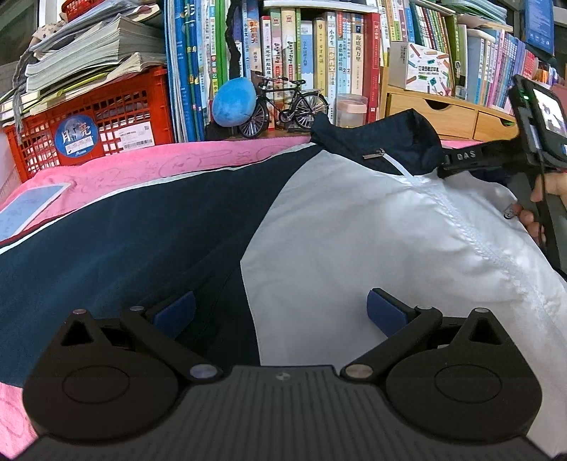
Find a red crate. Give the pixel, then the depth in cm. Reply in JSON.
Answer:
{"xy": [92, 128], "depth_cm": 32.5}

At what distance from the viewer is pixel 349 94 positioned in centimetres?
41.1

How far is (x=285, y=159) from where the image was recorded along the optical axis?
0.267 metres

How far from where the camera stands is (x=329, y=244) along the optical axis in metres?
0.172

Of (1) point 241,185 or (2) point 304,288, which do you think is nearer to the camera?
(2) point 304,288

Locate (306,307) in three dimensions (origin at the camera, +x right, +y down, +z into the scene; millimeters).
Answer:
(12, 39, 131)

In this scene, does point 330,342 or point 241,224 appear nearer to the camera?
point 330,342

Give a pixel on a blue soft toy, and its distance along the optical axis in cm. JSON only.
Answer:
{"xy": [234, 103], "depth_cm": 34.0}

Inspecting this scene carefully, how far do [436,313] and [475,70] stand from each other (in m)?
0.605

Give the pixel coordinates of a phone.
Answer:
[28, 206]

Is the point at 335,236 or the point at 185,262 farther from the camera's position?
the point at 335,236

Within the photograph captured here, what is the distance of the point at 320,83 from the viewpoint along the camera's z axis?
413 mm

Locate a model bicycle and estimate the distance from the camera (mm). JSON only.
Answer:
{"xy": [280, 106], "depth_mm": 410}

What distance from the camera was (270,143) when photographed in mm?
372

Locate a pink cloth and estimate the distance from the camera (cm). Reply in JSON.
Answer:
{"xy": [149, 163], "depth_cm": 32.6}

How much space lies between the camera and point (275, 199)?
215 millimetres

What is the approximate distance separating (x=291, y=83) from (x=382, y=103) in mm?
161

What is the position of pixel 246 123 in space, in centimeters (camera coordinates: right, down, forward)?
(-5.6, -16.6, 38.6)

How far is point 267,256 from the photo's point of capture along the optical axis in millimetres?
161

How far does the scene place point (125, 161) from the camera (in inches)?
13.27

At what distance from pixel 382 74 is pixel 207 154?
32.0cm

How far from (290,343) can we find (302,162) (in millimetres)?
195
